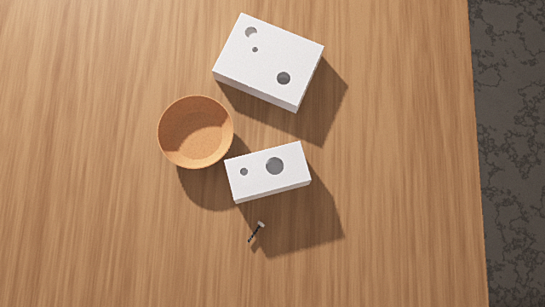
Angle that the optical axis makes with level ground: 77 deg
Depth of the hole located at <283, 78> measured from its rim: 2 centimetres
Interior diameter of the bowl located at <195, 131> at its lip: 9 centimetres
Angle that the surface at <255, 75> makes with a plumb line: 90 deg
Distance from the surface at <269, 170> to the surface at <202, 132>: 10 centimetres
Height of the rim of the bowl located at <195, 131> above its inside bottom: 2 centimetres
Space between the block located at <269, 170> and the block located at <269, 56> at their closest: 4 centimetres
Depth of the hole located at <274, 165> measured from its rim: 2 centimetres
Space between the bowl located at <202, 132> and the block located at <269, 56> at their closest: 3 centimetres
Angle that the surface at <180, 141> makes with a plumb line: 90 deg
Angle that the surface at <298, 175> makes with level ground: 0 deg
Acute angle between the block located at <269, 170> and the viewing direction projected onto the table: 72 deg
